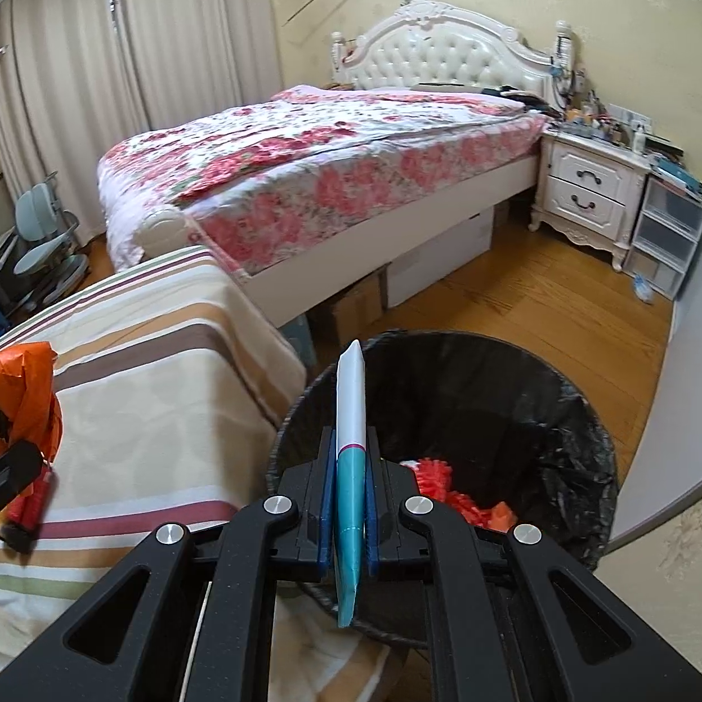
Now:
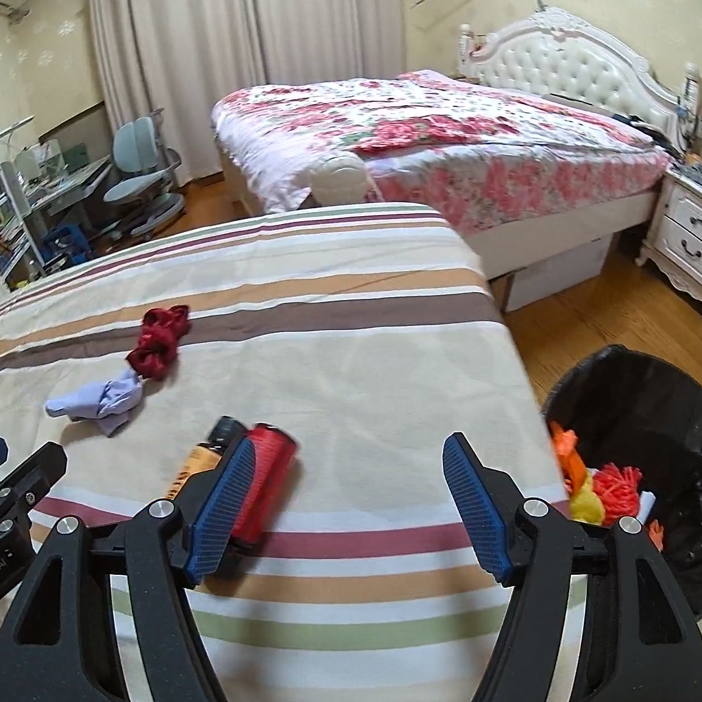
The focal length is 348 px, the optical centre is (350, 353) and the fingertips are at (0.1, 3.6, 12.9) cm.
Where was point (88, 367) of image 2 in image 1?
out of view
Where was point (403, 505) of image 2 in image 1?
[98, 502]
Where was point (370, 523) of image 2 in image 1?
[80, 515]
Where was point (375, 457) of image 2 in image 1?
[91, 471]
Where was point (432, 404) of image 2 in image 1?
[130, 428]
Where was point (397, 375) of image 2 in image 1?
[116, 409]
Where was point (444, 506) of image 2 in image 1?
[119, 503]
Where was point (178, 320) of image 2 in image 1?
[17, 392]
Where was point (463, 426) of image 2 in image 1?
[142, 443]
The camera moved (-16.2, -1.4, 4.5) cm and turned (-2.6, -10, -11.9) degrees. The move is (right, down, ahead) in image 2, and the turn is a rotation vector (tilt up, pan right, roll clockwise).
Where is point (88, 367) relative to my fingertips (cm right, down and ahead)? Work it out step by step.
In image 1: out of view, so can't triangulate
Estimated depth ≈ 22.0 cm
Right of the camera ≈ -21.0 cm
Down from the camera ≈ 1.1 cm
Offset = (right, down, depth) - fingertips = (-21.0, 1.1, 22.0) - (0.1, 3.6, 12.9) = (-21.1, -2.5, 9.1) cm
Between the fingers? no
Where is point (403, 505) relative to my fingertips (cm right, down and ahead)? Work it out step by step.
In image 1: (98, 502)
Lens distortion: too large to triangulate
Estimated depth ≈ 14.2 cm
Right of the camera ≈ 2.3 cm
Down from the camera ≈ 6.7 cm
Offset = (right, down, depth) - fingertips = (2.3, 6.7, 14.2) - (0.1, 3.6, 12.9) = (2.2, 3.1, 1.3) cm
Between the fingers? no
